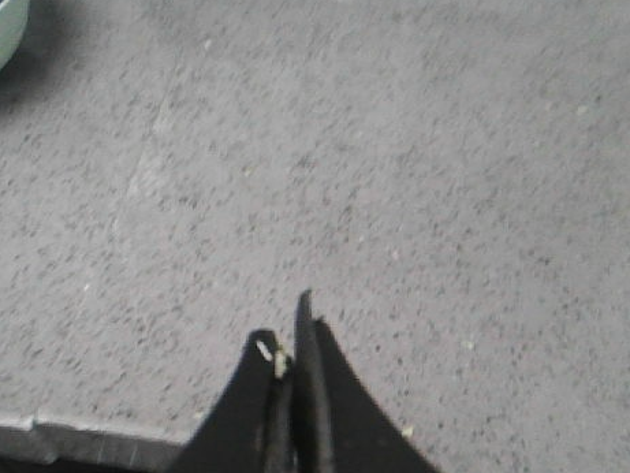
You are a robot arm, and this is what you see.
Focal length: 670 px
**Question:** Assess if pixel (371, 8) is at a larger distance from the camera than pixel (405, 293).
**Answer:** yep

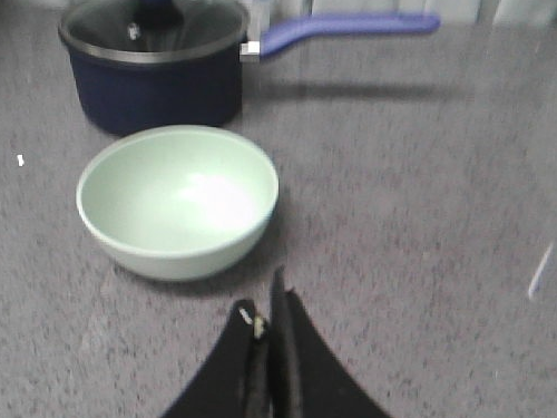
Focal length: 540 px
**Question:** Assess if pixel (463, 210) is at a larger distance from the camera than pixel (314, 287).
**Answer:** yep

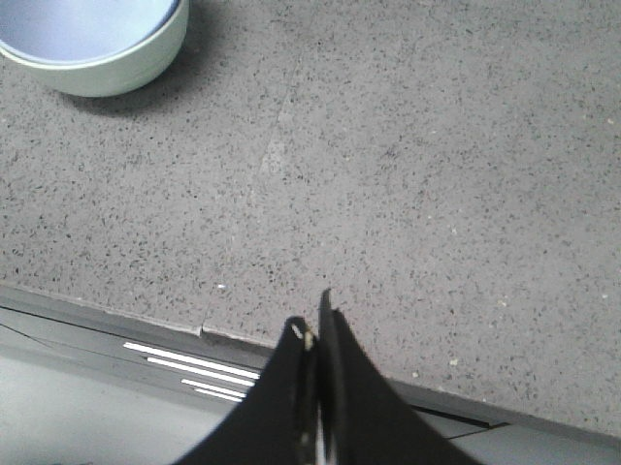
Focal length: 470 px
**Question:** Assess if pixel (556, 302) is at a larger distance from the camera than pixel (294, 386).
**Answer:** yep

